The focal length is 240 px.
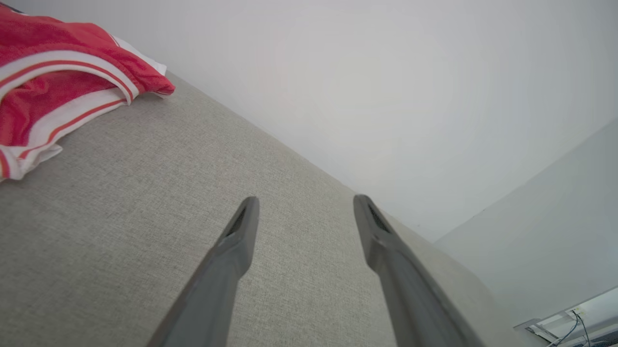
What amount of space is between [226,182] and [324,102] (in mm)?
341

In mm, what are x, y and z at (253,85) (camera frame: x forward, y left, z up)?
(526, 120, 180)

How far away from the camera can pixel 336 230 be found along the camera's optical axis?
33.2cm

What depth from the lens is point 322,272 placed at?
262 mm

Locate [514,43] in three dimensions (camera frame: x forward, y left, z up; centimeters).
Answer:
(46.5, -42.3, 25.1)

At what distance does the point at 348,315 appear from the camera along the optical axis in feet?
0.795

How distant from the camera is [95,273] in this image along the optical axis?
15.3 centimetres

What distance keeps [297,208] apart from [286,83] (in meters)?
0.318

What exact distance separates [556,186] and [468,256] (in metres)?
0.359

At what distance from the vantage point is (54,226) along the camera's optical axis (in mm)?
156

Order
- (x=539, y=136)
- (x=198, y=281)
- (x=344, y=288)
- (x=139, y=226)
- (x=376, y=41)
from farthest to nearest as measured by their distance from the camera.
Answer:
(x=539, y=136)
(x=376, y=41)
(x=344, y=288)
(x=139, y=226)
(x=198, y=281)

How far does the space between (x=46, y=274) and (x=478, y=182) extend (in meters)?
0.835

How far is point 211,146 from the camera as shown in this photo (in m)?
0.309

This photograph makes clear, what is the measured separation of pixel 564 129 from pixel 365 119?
0.524 m

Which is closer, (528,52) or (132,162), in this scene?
(132,162)

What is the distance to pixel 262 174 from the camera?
327mm

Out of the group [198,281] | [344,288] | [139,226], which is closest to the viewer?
[198,281]

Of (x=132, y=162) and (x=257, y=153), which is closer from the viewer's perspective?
(x=132, y=162)

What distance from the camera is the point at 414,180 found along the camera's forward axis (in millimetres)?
659

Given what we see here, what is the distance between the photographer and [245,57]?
1.628 ft

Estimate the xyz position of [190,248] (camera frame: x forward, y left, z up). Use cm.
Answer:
(19.9, 9.8, -6.9)

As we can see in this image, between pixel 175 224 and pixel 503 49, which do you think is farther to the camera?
pixel 503 49

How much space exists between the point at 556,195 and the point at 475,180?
0.315 m
